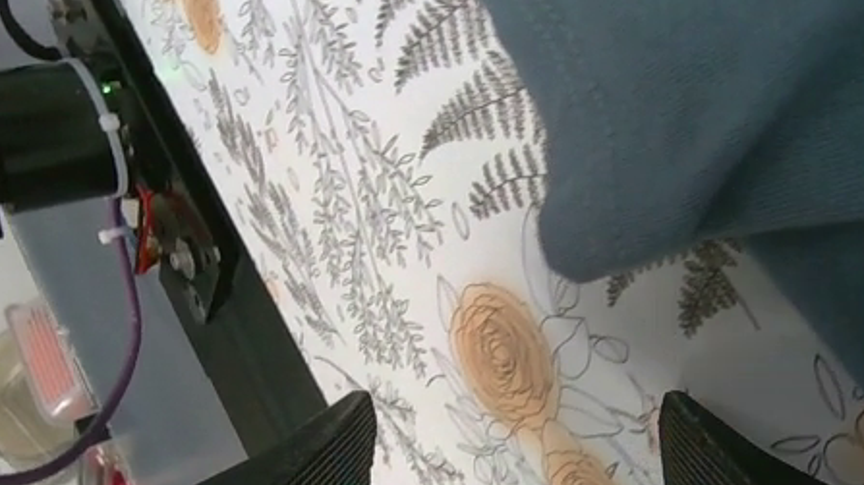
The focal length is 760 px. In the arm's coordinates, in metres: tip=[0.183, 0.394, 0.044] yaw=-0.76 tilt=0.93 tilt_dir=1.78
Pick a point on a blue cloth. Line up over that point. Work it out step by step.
Blue cloth: at (851, 55)
Going straight down, the gripper lands at: (605, 367)
Offset right in the picture ≈ 0.057 m
Offset up in the picture ≈ 0.069 m
Picture right, in the arm's axes = (cos(yaw), sin(yaw)) = (cos(-0.76), sin(-0.76)) = (0.725, -0.689)
Picture up, in the arm's axes = (-sin(yaw), cos(yaw)) = (0.689, 0.725)
Move = offset right × picture right + offset up × picture up = 0.057 × (0.725, -0.689) + 0.069 × (0.689, 0.725) = (0.089, 0.011) m
New position = tip + move = (0.183, 0.394) + (0.089, 0.011) = (0.272, 0.405) m
Distance to move = √(0.089² + 0.011²) = 0.090 m
Lined up before moving (within 0.02 m)? 0.090 ≥ 0.02, so no
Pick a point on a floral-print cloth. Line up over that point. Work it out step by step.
Floral-print cloth: at (348, 93)
Going straight down, the gripper lands at: (605, 367)
Offset right in the picture ≈ -0.094 m
Offset up in the picture ≈ 0.048 m
Picture right, in the arm's axes = (cos(yaw), sin(yaw)) = (cos(-0.76), sin(-0.76)) = (0.725, -0.689)
Picture up, in the arm's axes = (-sin(yaw), cos(yaw)) = (0.689, 0.725)
Move = offset right × picture right + offset up × picture up = -0.094 × (0.725, -0.689) + 0.048 × (0.689, 0.725) = (-0.035, 0.100) m
New position = tip + move = (0.183, 0.394) + (-0.035, 0.100) = (0.148, 0.494) m
Distance to move = √((-0.035)² + 0.100²) = 0.106 m
Lined up before moving (within 0.02 m)? 0.106 ≥ 0.02, so no
